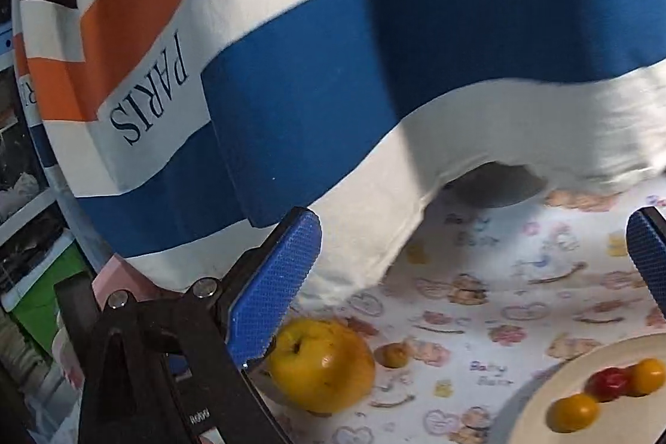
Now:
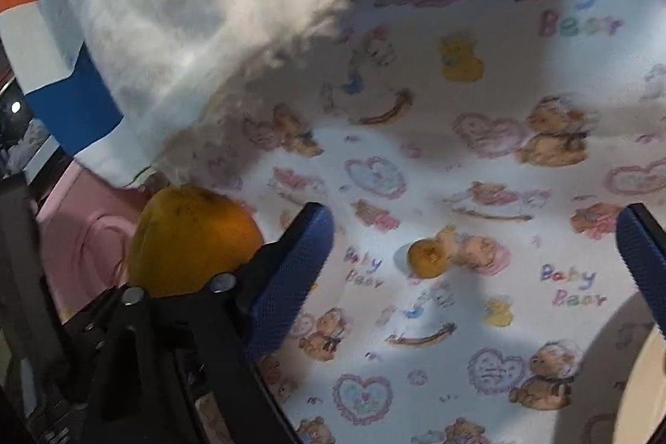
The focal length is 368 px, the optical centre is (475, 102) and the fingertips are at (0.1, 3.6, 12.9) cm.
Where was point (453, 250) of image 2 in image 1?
[413, 351]
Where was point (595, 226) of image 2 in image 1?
[505, 338]
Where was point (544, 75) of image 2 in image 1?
[459, 263]
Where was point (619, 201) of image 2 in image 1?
[515, 323]
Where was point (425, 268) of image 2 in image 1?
[395, 361]
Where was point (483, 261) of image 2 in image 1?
[433, 358]
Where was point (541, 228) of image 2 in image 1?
[469, 338]
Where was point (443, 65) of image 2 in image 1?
[407, 254]
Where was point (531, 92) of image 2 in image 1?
[453, 270]
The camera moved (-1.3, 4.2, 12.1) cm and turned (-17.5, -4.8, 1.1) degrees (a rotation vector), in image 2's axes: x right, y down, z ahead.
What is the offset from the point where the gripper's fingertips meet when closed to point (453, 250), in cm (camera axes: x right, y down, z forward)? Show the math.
Same point in image 1: (413, 351)
Lens distortion: too large to triangulate
Depth by eye: about 20.8 cm
Right of the camera: about -1.3 cm
Down from the camera: about 8.9 cm
Offset = (right, down, depth) - fingertips = (-1.3, 8.9, 20.8) - (0.1, 3.6, 12.9) = (-1.4, 5.3, 7.9) cm
Between the fingers? no
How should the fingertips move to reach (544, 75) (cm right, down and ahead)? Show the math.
Same point in image 1: (459, 263)
Lens distortion: too large to triangulate
Depth by eye: about 12.3 cm
Right of the camera = (x - centre x) * depth / focal length = (544 - 475) * 12.3 / 368 = 2.3 cm
Down from the camera = (y - centre y) * depth / focal length = (75 - 102) * 12.3 / 368 = -0.9 cm
Offset = (right, down, depth) - fingertips = (2.3, -0.9, 12.3) - (0.1, 3.6, 12.9) = (2.2, -4.5, -0.6) cm
Between the fingers? no
